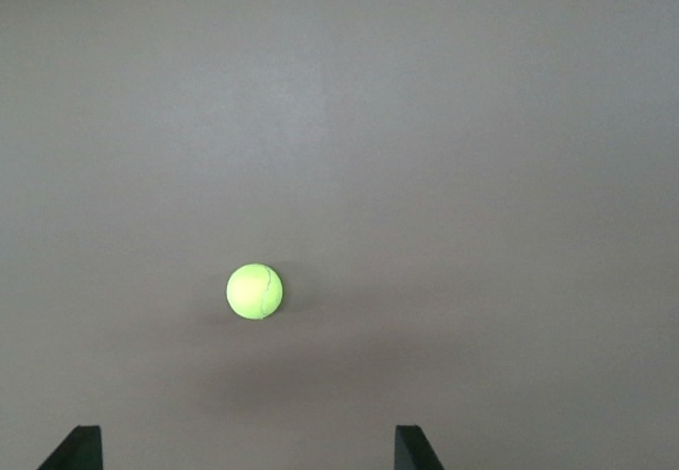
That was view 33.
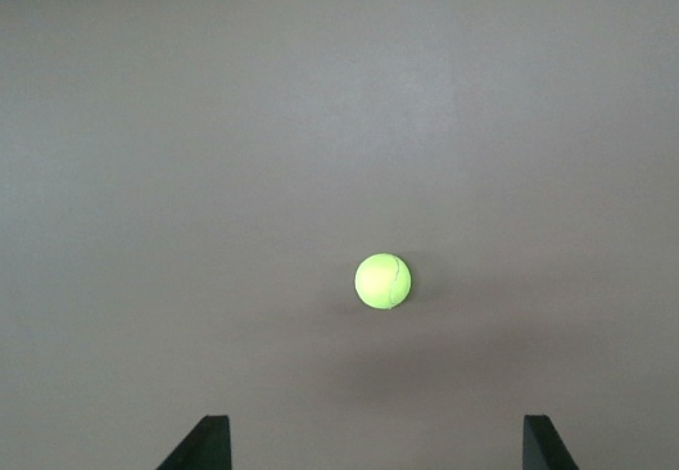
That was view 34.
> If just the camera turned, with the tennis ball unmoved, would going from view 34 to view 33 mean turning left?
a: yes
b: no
b
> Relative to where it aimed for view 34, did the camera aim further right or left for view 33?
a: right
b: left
a
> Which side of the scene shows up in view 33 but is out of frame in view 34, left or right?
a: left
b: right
b
